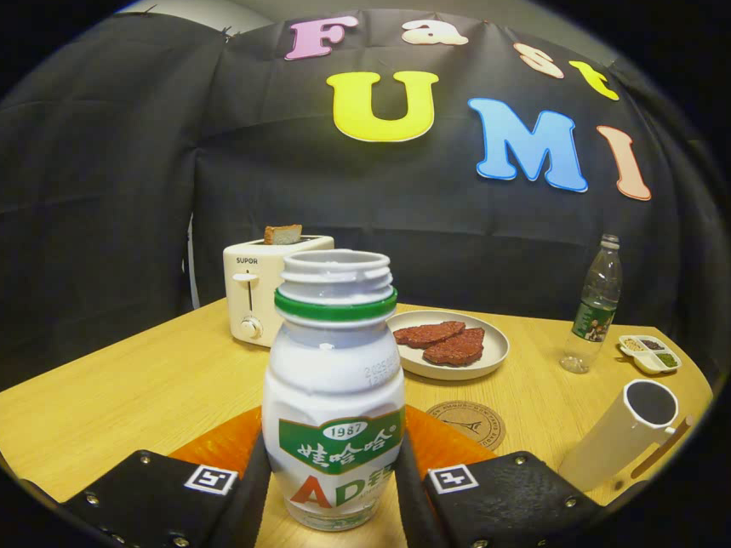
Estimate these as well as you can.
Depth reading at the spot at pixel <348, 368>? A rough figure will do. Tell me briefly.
I'd estimate 8cm.

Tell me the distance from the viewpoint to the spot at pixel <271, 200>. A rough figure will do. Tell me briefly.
70cm.

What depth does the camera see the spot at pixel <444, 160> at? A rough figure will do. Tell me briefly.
Estimated at 62cm.

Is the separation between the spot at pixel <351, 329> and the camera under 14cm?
yes

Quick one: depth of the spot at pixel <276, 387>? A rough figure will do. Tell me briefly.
That's 9cm.

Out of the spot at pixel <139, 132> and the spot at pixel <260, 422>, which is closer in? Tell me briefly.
I'd say the spot at pixel <260, 422>.

